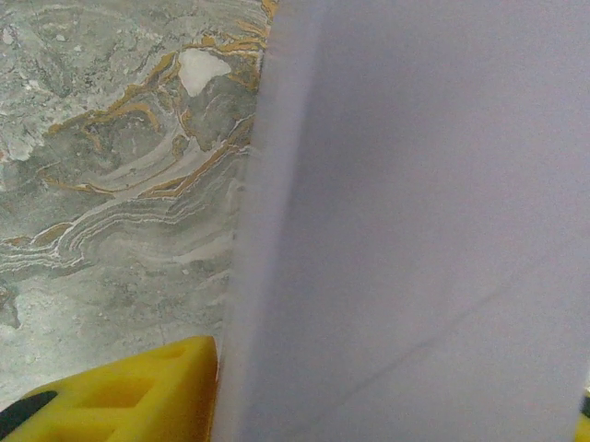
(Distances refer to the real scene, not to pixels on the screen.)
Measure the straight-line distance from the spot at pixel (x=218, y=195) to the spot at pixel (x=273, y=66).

63 mm

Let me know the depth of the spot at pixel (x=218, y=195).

165 mm

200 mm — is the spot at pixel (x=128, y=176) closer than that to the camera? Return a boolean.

true

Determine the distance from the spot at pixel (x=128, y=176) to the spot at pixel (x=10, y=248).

56 mm

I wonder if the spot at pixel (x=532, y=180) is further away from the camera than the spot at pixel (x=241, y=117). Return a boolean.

false

